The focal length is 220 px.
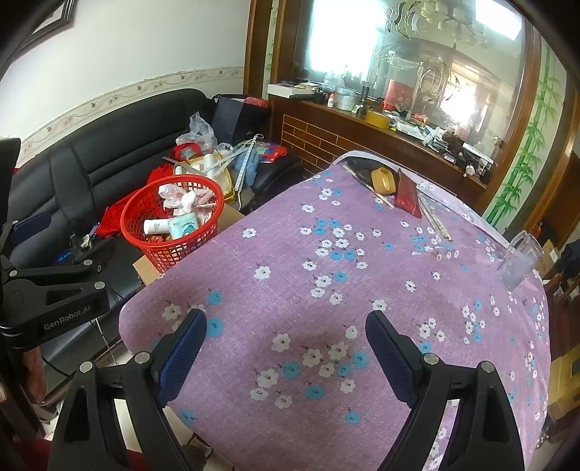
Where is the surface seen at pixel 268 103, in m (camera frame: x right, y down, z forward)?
(-0.108, -0.873, 1.118)

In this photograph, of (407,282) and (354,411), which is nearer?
(354,411)

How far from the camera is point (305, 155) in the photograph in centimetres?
113.2

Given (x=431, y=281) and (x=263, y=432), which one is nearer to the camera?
(x=263, y=432)

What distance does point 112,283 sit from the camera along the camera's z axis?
0.63 meters

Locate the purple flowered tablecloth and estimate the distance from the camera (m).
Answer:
(363, 275), 0.351 m

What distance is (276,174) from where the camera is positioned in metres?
1.04

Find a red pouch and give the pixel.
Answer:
[408, 197]

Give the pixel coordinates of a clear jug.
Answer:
[520,259]

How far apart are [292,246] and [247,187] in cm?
66.7

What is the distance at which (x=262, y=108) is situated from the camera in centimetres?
106.8

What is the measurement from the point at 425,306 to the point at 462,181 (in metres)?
0.67

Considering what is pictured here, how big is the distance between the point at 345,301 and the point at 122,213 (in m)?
0.42

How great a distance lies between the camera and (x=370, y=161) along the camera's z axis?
58.4 cm

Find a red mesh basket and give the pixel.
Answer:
(152, 253)

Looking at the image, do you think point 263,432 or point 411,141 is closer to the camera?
point 263,432

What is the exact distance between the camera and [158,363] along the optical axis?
2.60 inches

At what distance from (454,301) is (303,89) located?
1.13m

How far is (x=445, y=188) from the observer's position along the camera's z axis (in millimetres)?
708

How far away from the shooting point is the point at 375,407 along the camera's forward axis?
211 mm

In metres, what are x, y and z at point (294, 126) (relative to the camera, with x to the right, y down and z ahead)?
(0.048, -0.673, 1.085)

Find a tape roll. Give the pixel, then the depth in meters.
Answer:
(383, 180), 0.502 meters
